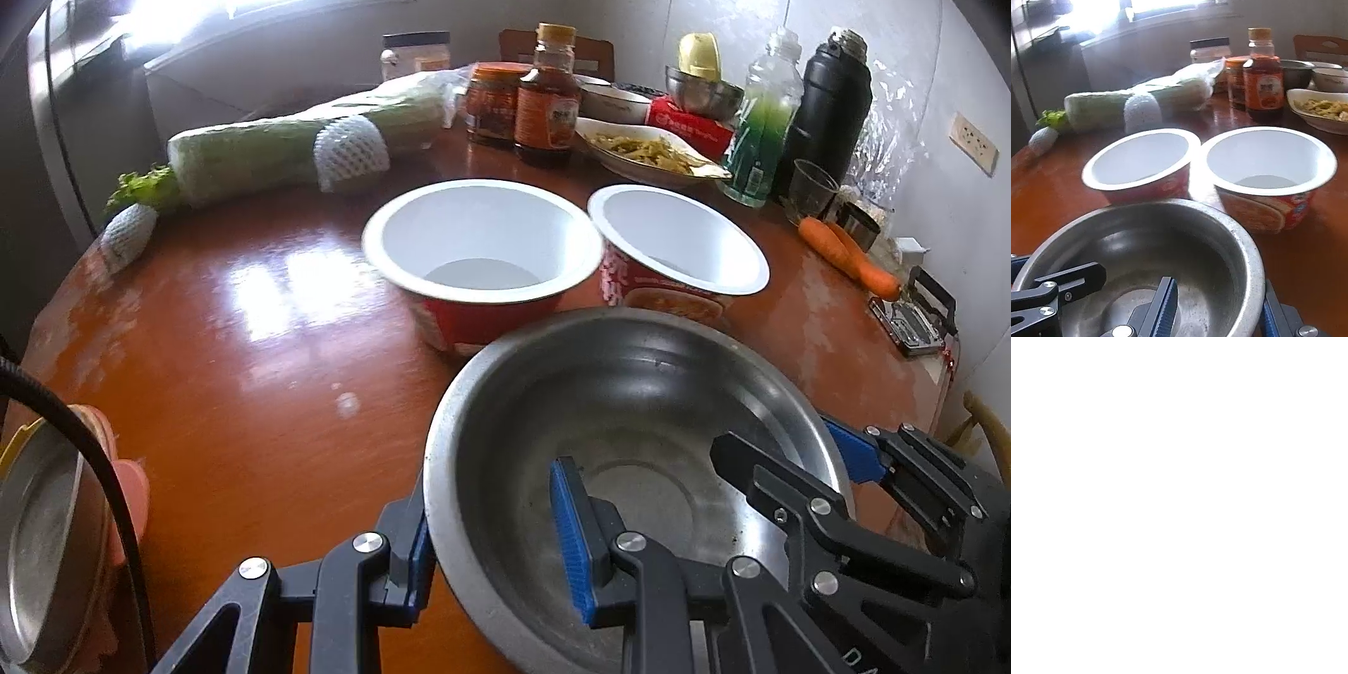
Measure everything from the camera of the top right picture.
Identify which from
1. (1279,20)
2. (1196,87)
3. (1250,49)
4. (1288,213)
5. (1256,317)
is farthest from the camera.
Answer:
(1279,20)

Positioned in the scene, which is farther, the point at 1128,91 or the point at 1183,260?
the point at 1128,91

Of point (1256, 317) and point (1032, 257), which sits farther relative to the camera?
point (1032, 257)

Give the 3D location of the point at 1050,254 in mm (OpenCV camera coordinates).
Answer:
(-91, 53, 148)

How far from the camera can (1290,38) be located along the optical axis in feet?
3.870

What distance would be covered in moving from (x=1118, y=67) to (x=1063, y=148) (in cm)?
106.3

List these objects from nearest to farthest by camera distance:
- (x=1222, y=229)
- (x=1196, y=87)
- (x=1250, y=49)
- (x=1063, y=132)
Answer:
(x=1222, y=229) < (x=1250, y=49) < (x=1196, y=87) < (x=1063, y=132)

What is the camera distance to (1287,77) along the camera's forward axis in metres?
0.479

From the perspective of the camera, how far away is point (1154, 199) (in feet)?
0.589

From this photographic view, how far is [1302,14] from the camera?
1092 mm

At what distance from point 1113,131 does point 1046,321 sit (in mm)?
423

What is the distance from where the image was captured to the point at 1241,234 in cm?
12.8

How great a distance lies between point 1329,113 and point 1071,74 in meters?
1.267

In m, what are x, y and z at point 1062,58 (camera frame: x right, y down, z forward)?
(-0.612, -0.590, 1.111)

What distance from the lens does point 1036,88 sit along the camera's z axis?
0.929 meters

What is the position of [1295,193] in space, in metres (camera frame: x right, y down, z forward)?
(0.068, 0.013, 0.138)

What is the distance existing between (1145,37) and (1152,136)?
49.50 inches

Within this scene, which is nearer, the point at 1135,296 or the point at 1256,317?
the point at 1256,317

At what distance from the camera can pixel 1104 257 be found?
0.550ft

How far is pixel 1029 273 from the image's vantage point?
0.423 ft

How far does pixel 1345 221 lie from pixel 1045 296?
218 millimetres

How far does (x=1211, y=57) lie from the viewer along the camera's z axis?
542mm

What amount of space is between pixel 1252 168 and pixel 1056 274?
190mm
